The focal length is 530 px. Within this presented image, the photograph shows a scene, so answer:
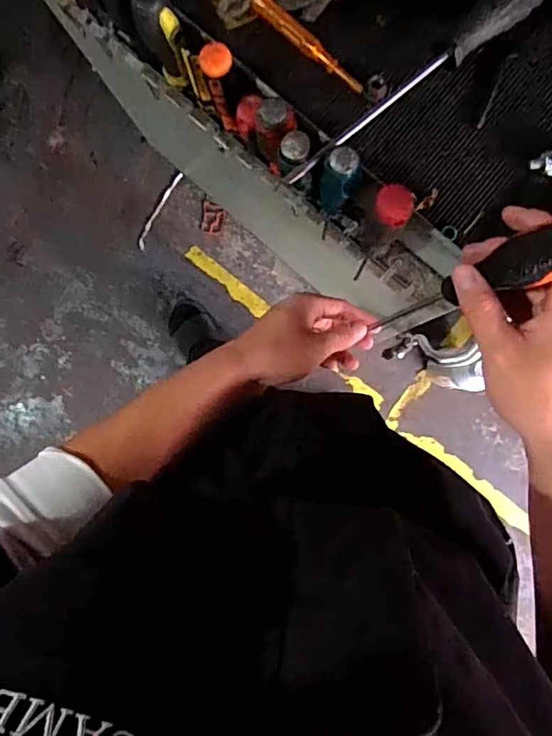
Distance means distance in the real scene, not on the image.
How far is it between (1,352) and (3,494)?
4.230ft

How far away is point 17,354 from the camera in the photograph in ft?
4.782

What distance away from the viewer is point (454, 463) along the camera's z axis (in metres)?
1.328

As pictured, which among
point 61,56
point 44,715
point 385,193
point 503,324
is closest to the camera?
point 44,715

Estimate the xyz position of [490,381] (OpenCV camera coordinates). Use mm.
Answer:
(135, 8, 333)

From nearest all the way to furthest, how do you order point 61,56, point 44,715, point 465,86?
point 44,715
point 465,86
point 61,56

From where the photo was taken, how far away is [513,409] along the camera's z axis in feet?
1.071

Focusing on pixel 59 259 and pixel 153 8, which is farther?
pixel 59 259

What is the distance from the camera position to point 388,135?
41.5 cm

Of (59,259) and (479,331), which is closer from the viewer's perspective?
(479,331)

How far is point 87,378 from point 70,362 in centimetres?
6.2

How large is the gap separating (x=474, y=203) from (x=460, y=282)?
0.111m

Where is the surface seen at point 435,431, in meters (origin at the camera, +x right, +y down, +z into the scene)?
(0.408, 0.162, 1.362)

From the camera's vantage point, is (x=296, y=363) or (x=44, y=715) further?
(x=296, y=363)

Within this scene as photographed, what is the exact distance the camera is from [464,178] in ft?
1.341

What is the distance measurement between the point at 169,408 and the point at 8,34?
57.67 inches

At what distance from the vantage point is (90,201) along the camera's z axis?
56.49 inches

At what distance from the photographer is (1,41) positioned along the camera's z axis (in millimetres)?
1371

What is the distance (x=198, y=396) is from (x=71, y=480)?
0.103 metres

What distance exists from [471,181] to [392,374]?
978 mm

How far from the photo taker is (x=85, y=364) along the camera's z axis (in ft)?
4.702

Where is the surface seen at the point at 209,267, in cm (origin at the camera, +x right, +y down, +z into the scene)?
(-17.9, -27.1, 141.7)

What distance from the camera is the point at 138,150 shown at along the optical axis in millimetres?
1394
